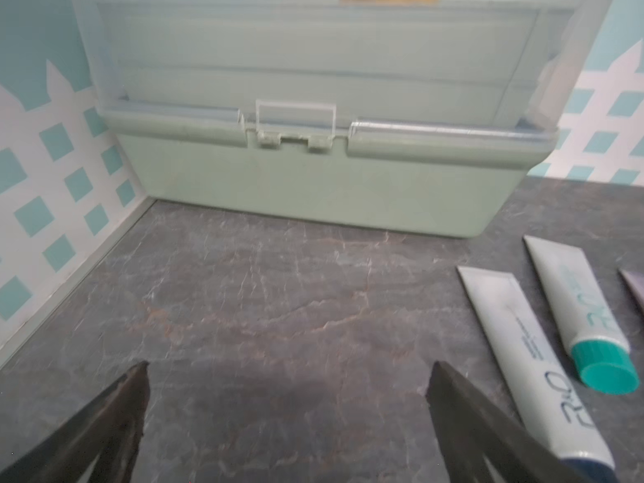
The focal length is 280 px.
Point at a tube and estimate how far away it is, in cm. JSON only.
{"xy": [593, 337], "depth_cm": 19.1}
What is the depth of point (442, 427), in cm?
8.7
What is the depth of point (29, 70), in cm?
24.7
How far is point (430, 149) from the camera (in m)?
0.223
